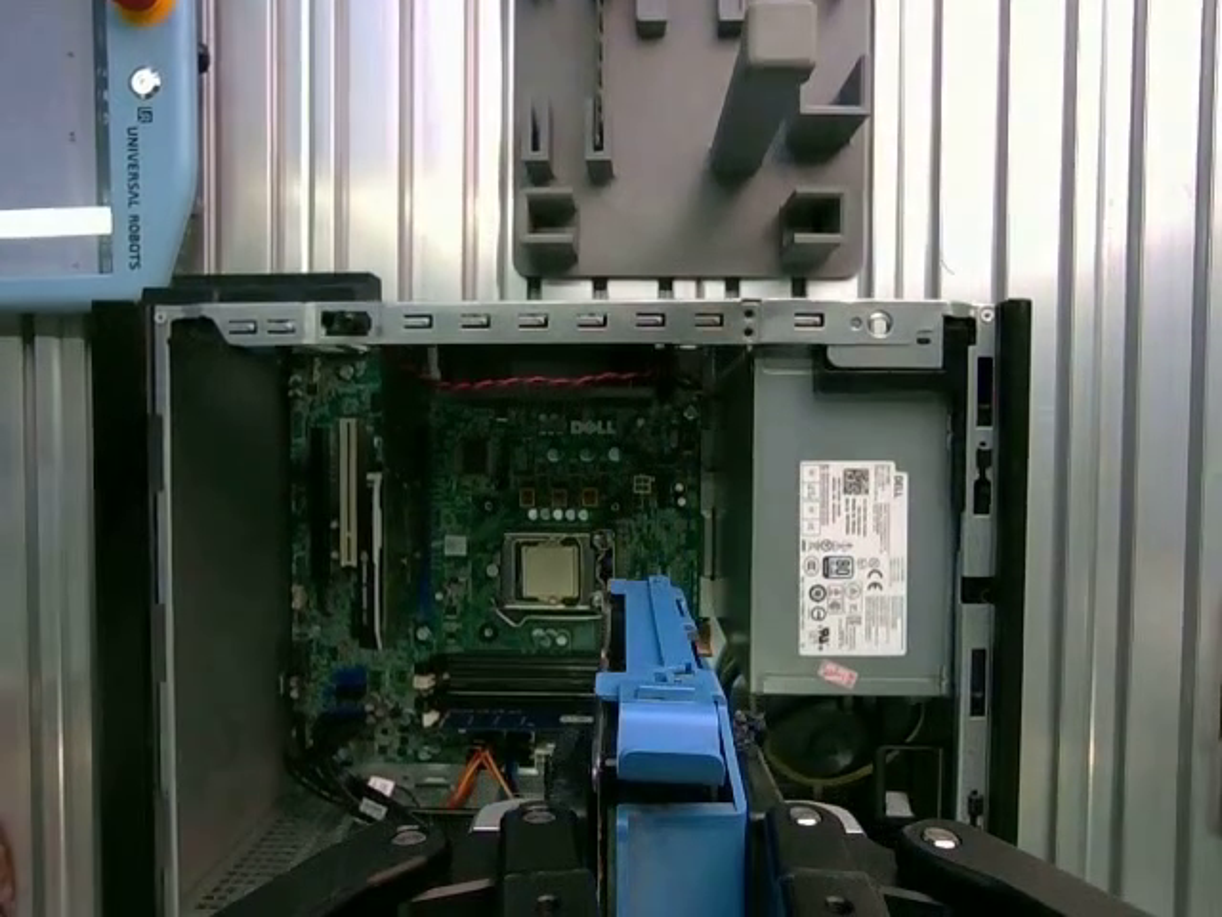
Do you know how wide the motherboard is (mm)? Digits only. 241
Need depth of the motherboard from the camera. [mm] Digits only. 445
